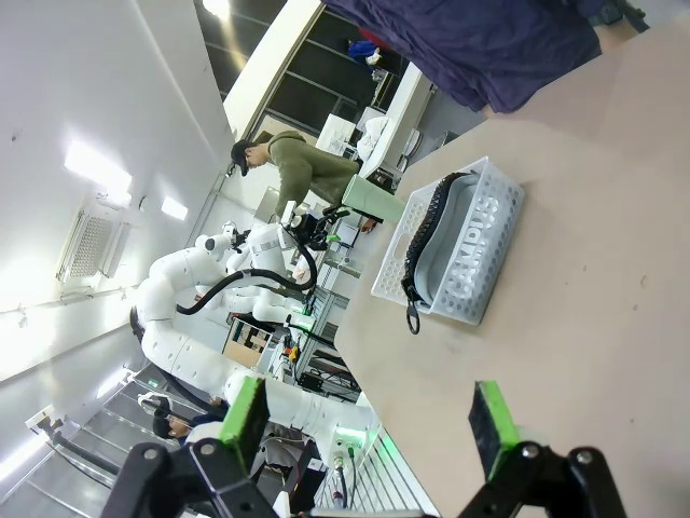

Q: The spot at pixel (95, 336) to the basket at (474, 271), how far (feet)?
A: About 11.8 feet.
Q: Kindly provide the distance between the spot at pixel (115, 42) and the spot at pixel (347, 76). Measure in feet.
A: 14.1 feet
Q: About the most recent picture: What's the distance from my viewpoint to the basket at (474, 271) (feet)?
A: About 1.5 feet.
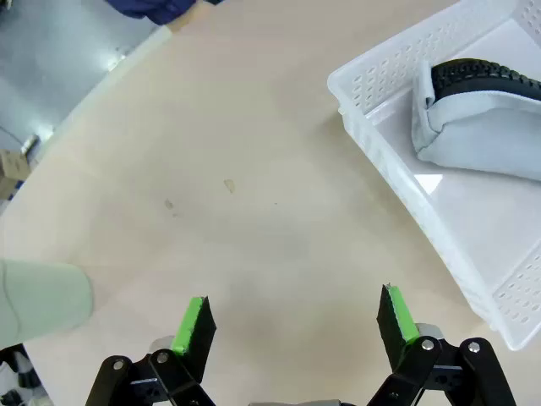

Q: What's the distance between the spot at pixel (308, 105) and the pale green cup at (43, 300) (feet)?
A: It comes to 0.9 feet.
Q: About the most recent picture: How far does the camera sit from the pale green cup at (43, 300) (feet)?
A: Roughly 0.7 feet from the viewpoint.
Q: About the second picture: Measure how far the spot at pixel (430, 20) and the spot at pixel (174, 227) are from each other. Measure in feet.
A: Around 0.9 feet.
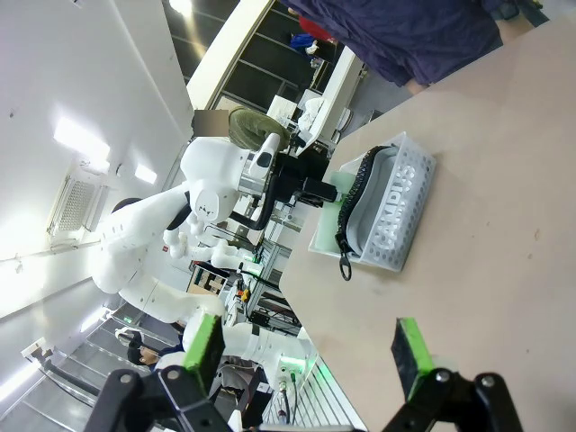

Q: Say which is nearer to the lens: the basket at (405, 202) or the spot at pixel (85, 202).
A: The basket at (405, 202), by the look of it.
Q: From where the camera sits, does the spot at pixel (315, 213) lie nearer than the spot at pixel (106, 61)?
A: yes
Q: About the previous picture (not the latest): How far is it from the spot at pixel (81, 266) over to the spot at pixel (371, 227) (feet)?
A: Close to 1.0 feet.
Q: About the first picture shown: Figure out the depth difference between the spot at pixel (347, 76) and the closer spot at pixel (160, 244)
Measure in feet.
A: The spot at pixel (347, 76) is farther by 5.0 feet.
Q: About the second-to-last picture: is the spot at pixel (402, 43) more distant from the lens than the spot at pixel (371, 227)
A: no
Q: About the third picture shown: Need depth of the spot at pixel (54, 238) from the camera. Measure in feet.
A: Roughly 7.3 feet.
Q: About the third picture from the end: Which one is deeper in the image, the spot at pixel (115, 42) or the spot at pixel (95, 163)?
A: It would be the spot at pixel (95, 163).
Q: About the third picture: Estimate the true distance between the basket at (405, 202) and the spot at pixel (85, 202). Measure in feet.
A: Approximately 9.6 feet.
